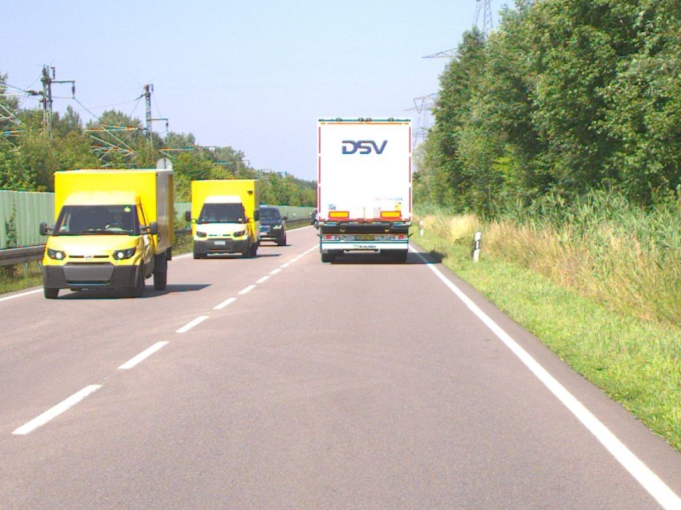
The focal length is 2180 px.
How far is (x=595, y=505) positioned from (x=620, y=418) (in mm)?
4571

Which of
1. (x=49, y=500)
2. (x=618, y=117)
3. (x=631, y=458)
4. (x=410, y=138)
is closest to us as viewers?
(x=49, y=500)

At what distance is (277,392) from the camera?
18.0 metres

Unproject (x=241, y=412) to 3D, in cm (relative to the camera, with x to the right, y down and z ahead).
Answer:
(-73, 116, 1619)

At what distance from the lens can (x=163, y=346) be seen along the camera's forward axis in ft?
77.0

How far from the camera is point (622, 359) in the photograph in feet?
66.4

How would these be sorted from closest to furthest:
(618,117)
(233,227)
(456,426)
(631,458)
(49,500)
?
(49,500), (631,458), (456,426), (618,117), (233,227)

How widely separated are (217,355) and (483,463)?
9353mm

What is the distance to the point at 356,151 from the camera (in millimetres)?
58161

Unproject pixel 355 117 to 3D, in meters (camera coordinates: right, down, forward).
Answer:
(0.41, -3.66, 58.03)

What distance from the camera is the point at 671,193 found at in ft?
152

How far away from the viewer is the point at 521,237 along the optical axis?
58802mm

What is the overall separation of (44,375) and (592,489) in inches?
340

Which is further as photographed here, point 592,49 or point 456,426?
point 592,49

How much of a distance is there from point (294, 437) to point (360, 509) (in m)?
3.41

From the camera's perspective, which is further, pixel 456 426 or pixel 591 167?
pixel 591 167

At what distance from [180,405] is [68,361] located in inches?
193

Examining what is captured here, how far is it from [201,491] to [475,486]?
152 cm

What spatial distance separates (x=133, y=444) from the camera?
46.3 ft

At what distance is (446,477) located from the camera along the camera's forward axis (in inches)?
489

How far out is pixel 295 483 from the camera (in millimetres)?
11994

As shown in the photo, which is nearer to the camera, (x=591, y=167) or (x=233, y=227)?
(x=591, y=167)

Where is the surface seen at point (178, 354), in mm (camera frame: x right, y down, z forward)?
(-1657, 1013, 22407)
